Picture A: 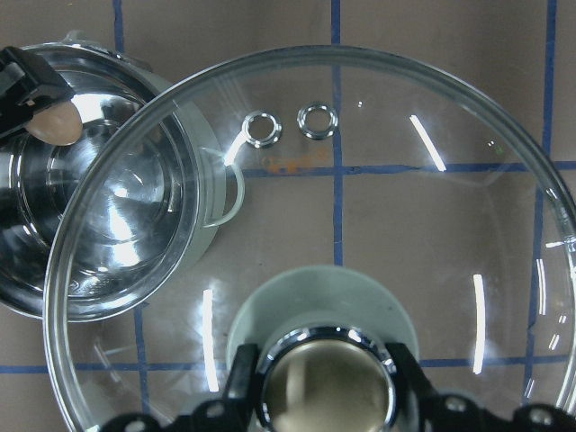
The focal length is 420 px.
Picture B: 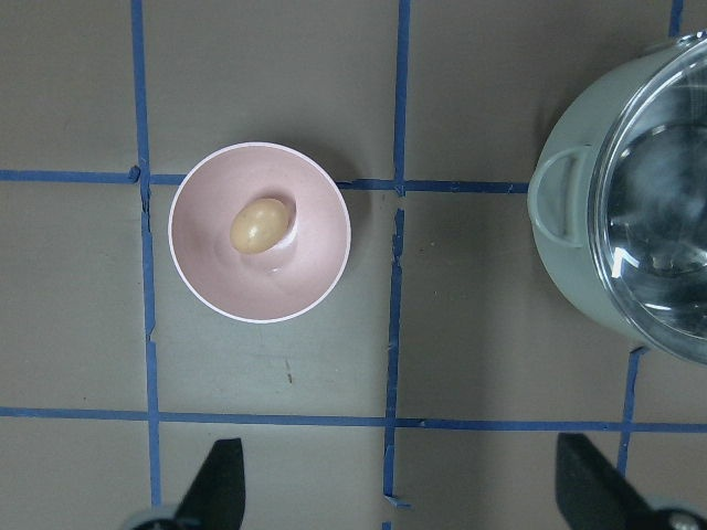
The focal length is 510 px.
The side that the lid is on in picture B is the right.
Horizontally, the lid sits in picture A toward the right.
